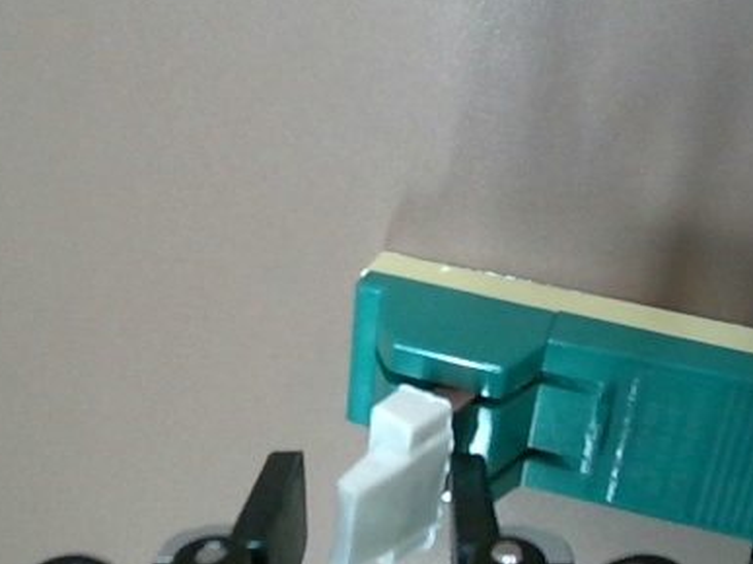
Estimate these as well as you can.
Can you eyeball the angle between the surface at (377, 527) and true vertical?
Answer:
41 degrees
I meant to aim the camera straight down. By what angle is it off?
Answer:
29 degrees
